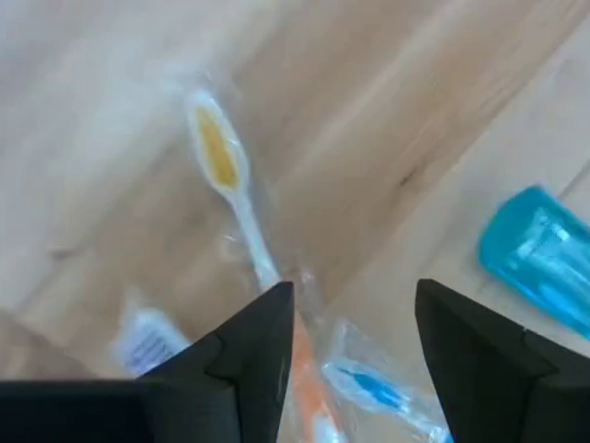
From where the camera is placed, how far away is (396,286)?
0.488 feet

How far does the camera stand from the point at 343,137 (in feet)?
0.454

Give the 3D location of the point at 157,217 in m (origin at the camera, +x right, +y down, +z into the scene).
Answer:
(-0.044, -0.001, 0.132)

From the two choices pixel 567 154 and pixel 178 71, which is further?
pixel 567 154

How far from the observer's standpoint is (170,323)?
13.7cm

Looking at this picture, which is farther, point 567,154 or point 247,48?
point 567,154

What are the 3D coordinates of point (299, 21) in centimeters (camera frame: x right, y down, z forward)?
(0.2, -6.6, 13.1)

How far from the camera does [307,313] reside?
145mm

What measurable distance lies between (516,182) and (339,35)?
0.089 meters

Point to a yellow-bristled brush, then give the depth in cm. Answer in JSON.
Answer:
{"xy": [229, 185], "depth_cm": 13.5}

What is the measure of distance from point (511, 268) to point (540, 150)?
2.00 inches

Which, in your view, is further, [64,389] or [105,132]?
[105,132]

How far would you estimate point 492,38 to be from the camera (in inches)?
5.59

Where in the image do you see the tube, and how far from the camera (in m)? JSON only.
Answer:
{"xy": [567, 266], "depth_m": 0.136}

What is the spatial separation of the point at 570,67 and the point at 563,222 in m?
0.064

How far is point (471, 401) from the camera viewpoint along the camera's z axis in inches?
2.89

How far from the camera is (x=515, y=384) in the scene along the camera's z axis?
0.059m

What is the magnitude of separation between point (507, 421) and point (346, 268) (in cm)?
8.6

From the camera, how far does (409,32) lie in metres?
0.137
